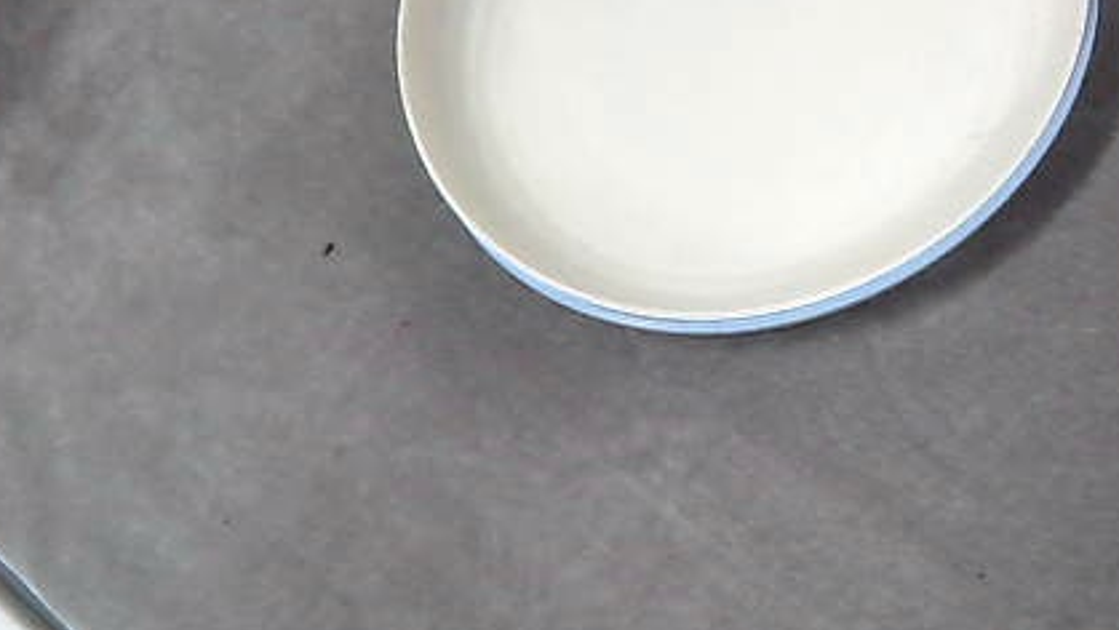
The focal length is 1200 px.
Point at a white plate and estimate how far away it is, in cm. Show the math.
Pixel: (722, 78)
Endpoints: (401, 85), (1077, 85)
Apparent span = 1077 - 401 = 676 px
Physical span ≈ 20.1 cm
Depth = focal length · physical span / apparent span = 1200 · 20.1 / 676 = 35.7 cm
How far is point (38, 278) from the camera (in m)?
0.444
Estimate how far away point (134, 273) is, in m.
0.431
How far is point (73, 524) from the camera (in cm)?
40.7
